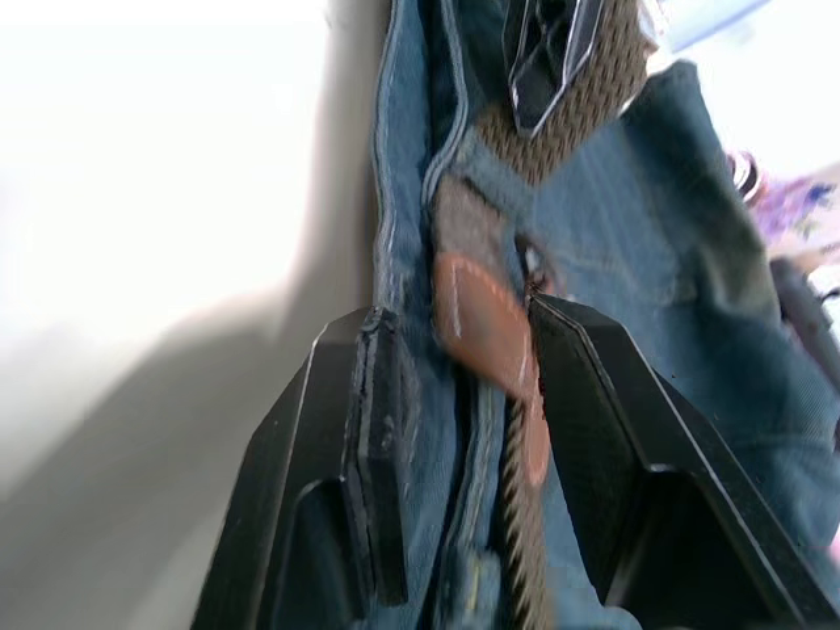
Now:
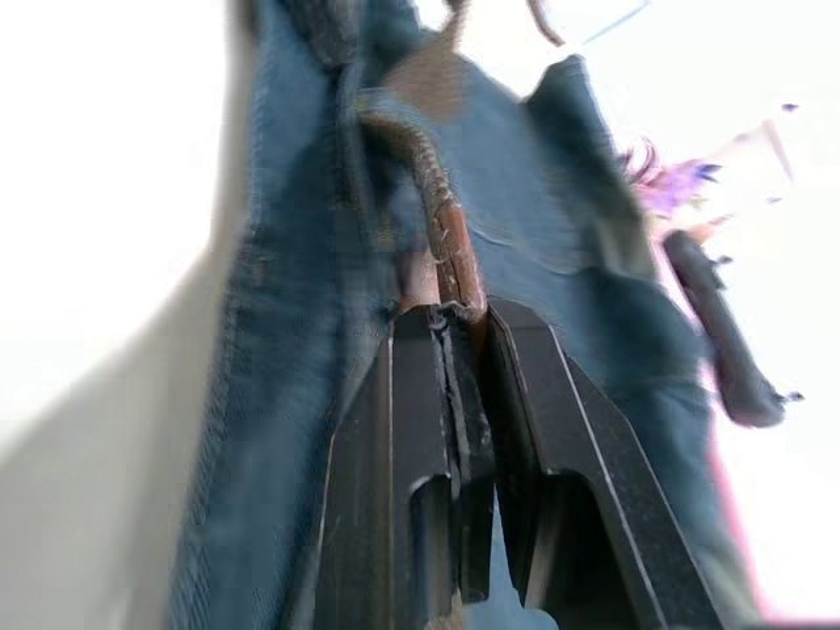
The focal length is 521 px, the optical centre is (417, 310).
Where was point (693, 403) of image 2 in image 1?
[821, 472]
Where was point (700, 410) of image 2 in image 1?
[829, 481]
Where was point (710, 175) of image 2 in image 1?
[825, 195]
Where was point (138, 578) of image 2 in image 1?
out of view
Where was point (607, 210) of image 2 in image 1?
[714, 236]
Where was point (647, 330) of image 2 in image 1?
[762, 377]
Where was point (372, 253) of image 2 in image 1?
hidden
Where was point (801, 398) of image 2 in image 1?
out of view
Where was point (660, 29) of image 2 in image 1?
[770, 34]
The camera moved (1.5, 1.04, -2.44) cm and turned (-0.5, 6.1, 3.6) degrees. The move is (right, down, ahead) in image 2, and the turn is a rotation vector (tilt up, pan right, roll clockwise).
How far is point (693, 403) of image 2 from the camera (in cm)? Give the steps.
Match in image 1: (821, 472)
Lens distortion: small
Corrected for the turn = (821, 472) rotated by (0.5, -6.1, -3.6) degrees = (746, 433)
Shift in x = 746 − 693 = 53 px
Pixels from centre = 746 − 417 = 329 px
Depth = (focal length × move right − pixels from centre × move ahead) / shift = (521 × 1.5 − 329 × (-2.44)) / 53 = (781.5 − (-802.76)) / 53 = 1584.26 / 53 = 29.9 cm
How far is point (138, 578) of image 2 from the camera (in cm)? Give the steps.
Match in image 1: out of view, so can't triangulate
Estimated depth ≈ 10.7 cm
